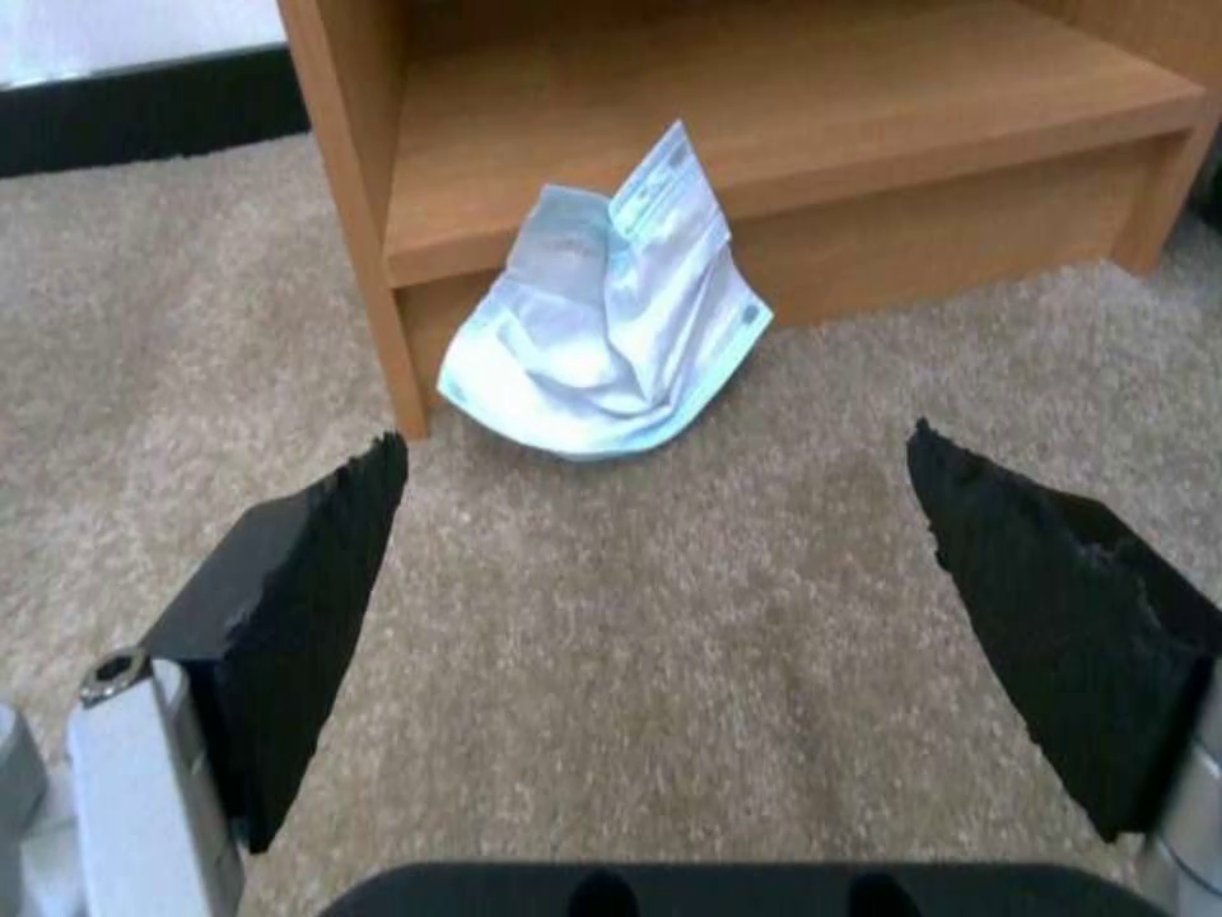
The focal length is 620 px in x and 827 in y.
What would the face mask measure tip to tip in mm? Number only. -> 134
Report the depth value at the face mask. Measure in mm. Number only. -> 266
